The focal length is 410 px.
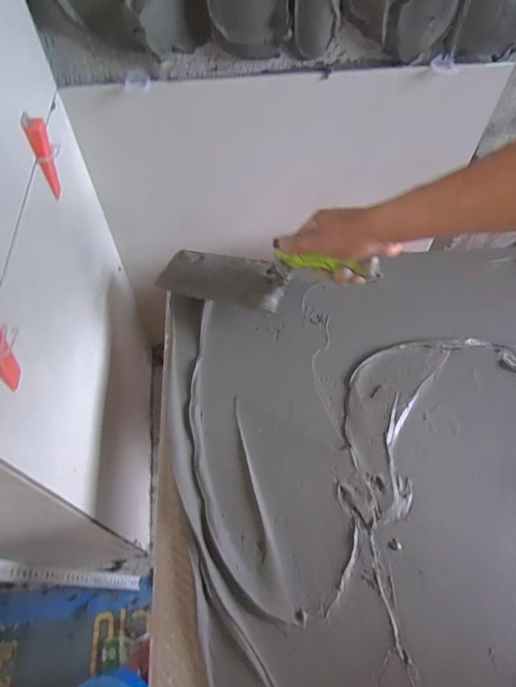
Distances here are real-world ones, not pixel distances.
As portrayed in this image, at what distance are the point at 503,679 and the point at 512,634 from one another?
39mm

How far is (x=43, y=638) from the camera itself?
0.670m

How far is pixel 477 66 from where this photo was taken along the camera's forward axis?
1.808ft

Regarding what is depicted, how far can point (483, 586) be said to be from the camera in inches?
16.09

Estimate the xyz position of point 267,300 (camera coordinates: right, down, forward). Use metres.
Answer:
(0.013, -0.055, 0.529)

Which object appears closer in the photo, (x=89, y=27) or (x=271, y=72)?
(x=89, y=27)

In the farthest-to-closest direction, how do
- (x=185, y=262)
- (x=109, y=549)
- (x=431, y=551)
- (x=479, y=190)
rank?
(x=109, y=549) > (x=185, y=262) > (x=431, y=551) > (x=479, y=190)

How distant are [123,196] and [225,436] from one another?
444mm

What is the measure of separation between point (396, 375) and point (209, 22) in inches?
18.71

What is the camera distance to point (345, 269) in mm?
468

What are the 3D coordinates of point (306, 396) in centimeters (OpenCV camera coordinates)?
(6.1, 6.6, 51.9)

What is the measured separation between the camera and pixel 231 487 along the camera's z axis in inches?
17.99

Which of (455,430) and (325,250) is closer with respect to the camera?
(325,250)

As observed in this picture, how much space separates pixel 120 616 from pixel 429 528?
54.7cm

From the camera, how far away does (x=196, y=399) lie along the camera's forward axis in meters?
0.515

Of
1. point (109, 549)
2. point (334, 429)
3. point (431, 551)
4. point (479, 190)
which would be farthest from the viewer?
point (109, 549)

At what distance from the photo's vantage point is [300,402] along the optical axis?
20.21 inches

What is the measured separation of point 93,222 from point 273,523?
0.487 meters

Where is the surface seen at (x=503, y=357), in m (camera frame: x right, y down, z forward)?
(0.333, 0.020, 0.561)

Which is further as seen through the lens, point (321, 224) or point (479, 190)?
point (321, 224)

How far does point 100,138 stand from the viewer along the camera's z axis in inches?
23.25

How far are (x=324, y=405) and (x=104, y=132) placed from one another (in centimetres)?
48.3

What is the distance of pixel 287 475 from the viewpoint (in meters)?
0.466
